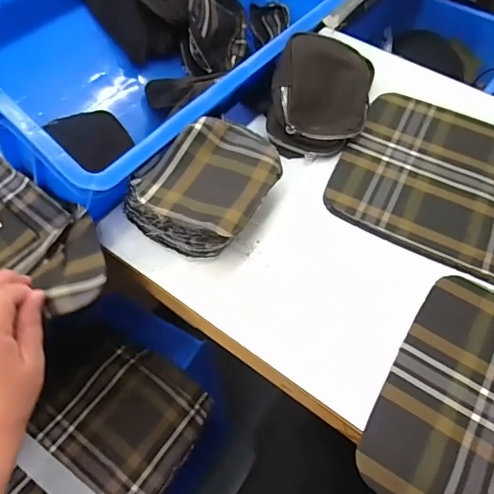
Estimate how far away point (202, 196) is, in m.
0.446
